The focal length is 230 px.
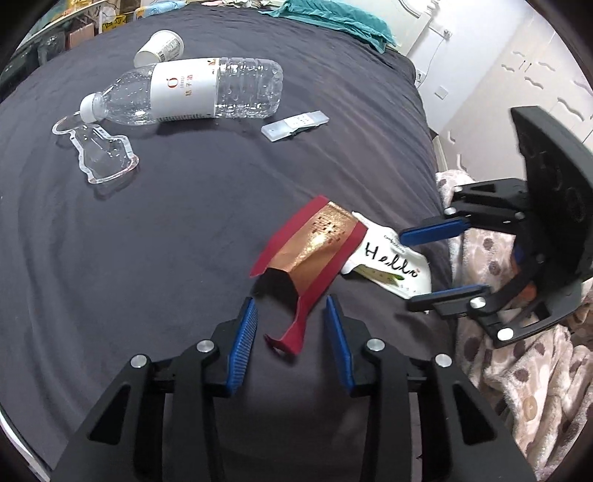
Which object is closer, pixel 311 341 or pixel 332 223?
pixel 311 341

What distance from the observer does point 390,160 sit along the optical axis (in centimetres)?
23.9

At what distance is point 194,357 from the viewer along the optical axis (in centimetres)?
6.8

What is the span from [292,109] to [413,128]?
0.261 metres

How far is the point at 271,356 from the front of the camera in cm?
11.2

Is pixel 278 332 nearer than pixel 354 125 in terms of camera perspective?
Yes

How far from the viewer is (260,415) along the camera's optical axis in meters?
0.095

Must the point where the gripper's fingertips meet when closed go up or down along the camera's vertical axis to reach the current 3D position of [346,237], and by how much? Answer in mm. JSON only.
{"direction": "up", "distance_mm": 43}

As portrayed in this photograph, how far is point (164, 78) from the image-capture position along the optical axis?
127mm

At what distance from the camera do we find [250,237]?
0.468ft

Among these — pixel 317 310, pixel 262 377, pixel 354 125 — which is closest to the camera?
pixel 262 377

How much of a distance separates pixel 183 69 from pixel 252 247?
16.4 centimetres

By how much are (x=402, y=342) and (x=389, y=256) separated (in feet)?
0.228

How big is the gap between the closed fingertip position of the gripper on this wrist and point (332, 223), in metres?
0.062

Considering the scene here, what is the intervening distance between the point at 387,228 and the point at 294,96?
20.1 centimetres

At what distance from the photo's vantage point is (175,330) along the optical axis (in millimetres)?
104

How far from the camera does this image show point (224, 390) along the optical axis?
6.2 centimetres

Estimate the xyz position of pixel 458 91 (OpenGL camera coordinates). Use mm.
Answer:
(1245, 1197, -1064)

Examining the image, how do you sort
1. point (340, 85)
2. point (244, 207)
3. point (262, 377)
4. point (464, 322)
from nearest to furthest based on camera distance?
point (262, 377) → point (244, 207) → point (464, 322) → point (340, 85)

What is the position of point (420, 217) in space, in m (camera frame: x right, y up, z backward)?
(0.134, 0.034, -0.215)

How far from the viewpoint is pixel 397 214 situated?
20.3 centimetres

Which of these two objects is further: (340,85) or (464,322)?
(340,85)

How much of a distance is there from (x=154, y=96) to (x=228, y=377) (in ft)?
0.676

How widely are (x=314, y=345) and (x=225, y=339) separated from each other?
58 mm

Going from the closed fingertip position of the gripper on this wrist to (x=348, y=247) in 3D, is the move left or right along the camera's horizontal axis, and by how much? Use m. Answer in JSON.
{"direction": "right", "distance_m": 0.036}

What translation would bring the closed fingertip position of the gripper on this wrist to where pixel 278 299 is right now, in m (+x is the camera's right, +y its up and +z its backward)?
(-0.009, 0.006, 0.001)

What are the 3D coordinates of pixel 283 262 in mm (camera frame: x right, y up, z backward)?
(-5, -7, -114)
